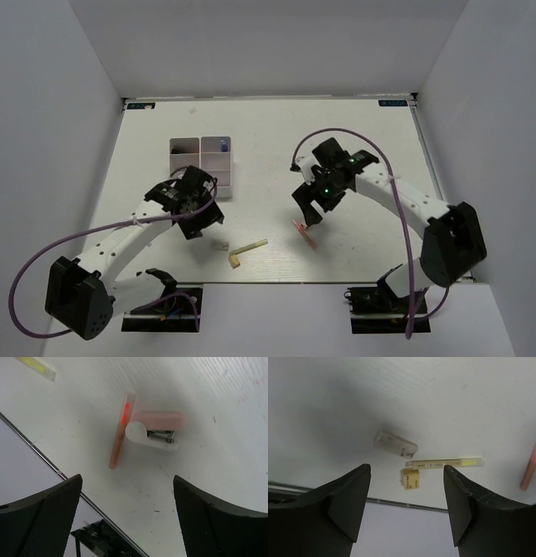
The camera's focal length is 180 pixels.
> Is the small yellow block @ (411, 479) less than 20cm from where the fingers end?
Yes
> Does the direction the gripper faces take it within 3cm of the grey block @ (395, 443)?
No
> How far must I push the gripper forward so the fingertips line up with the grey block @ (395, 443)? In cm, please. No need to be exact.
Roughly 6cm
